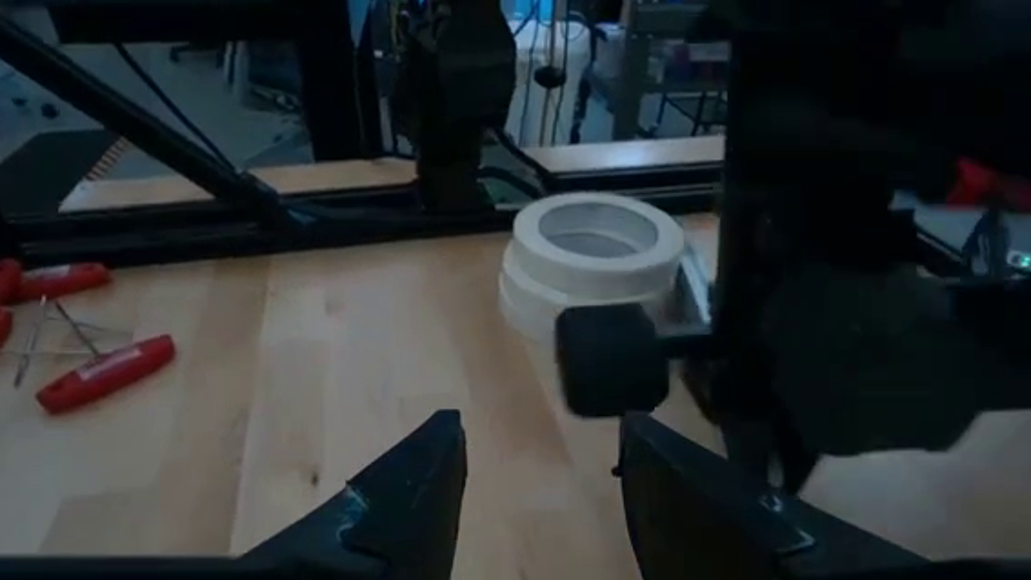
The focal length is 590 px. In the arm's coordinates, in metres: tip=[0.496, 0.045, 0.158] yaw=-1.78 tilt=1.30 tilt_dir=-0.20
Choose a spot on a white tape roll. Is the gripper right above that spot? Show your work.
White tape roll: pixel (575, 257)
Where the gripper would land: below the image
Offset right in the image ≈ 0.042 m
Offset up in the image ≈ 0.240 m
Image right, in the arm's axes = (cos(yaw), sin(yaw)) = (cos(-1.78), sin(-1.78)) = (-0.208, -0.978)
Image up, in the arm's axes = (-sin(yaw), cos(yaw)) = (0.978, -0.208)
Move = offset right × image right + offset up × image up = 0.042 × (-0.208, -0.978) + 0.240 × (0.978, -0.208) = (0.226, -0.091) m
New position = tip + move = (0.496, 0.045) + (0.226, -0.091) = (0.722, -0.046) m
Distance to move = √(0.226² + (-0.091)²) = 0.244 m
Lined up (within 0.02 m)? 0.244 ≥ 0.02, so no
